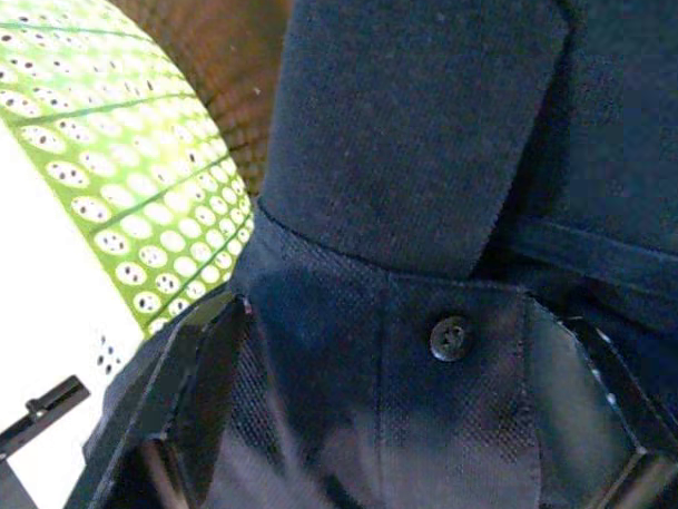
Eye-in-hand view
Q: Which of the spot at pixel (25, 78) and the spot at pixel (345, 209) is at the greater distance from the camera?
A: spot at pixel (25, 78)
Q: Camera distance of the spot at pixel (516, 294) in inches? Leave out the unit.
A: 3.9
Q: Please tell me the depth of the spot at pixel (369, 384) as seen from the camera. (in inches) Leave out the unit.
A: 4.1
